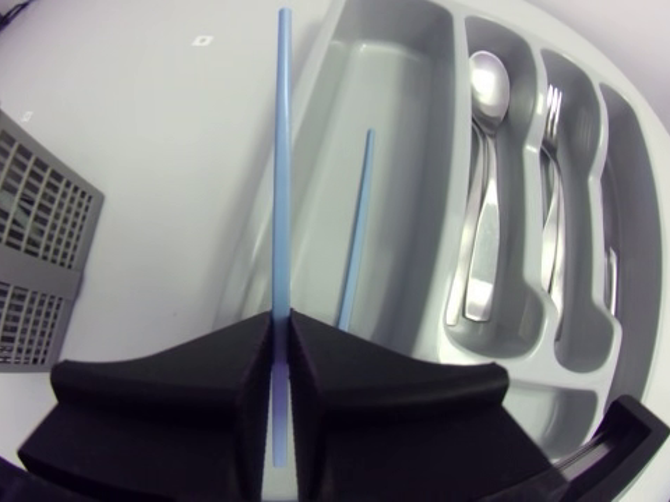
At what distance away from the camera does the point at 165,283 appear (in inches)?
6.76

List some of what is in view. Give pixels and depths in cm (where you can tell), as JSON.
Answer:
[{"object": "spoon", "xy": [486, 254], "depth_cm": 17.9}, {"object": "thin light-blue stick", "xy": [281, 168]}, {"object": "fork", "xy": [552, 230], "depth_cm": 18.3}]

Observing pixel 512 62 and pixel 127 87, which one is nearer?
pixel 512 62

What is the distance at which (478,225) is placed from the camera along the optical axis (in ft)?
0.599

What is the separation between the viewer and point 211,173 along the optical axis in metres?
0.191

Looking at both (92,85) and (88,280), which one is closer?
(88,280)

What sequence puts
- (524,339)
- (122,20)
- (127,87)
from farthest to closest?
1. (122,20)
2. (127,87)
3. (524,339)

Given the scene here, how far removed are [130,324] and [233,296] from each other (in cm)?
9.5

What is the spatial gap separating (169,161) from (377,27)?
19.1 centimetres

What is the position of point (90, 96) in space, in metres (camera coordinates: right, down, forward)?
(-0.231, -0.150, 0.211)

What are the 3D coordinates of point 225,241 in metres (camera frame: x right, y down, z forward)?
(-0.065, -0.005, 0.180)

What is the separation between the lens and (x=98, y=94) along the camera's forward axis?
21.1 cm

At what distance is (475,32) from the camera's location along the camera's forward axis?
179 millimetres

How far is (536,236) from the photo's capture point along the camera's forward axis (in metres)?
0.162

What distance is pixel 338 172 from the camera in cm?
19.2

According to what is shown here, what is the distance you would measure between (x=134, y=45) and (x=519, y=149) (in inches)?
14.35

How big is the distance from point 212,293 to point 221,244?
0.030m

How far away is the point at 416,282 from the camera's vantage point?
14.9 cm
